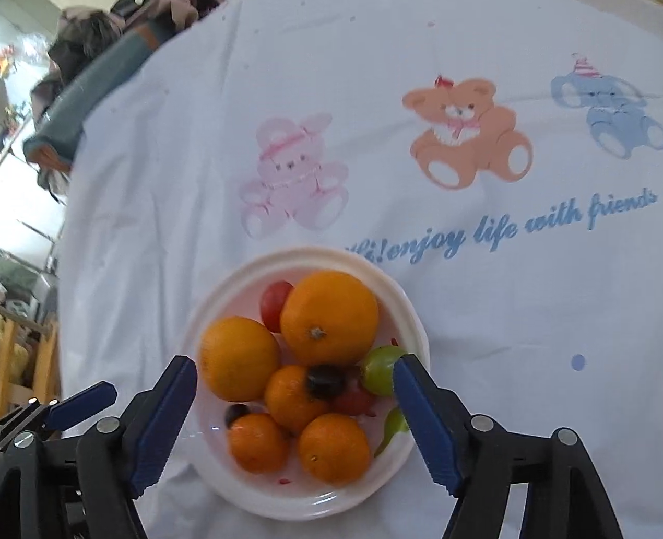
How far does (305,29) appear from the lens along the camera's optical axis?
40.2 cm

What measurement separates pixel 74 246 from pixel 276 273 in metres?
0.354

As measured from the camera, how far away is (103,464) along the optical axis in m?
0.049

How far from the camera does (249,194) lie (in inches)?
12.10

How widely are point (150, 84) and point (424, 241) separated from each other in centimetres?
56.4

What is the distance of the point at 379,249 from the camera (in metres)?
0.234

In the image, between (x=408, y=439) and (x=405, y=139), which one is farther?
(x=405, y=139)

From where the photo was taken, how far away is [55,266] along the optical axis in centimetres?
167.4

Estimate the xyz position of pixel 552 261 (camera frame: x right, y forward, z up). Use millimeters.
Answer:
(148, 177, 6)

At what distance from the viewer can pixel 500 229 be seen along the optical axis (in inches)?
7.92

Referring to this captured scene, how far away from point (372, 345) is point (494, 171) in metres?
0.159

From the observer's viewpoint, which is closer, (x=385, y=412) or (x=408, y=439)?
(x=408, y=439)

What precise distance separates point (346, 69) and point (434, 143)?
16.8cm

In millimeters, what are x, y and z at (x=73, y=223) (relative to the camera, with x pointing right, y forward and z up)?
(-378, 361, 72)

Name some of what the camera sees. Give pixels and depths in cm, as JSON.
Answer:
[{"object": "white plate", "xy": [404, 305], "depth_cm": 19.6}, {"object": "white cloth", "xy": [490, 294], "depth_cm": 18.9}]

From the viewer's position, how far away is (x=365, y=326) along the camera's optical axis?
0.613 feet

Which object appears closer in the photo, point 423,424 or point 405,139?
point 423,424

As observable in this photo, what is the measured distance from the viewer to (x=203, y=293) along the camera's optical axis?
0.276 metres
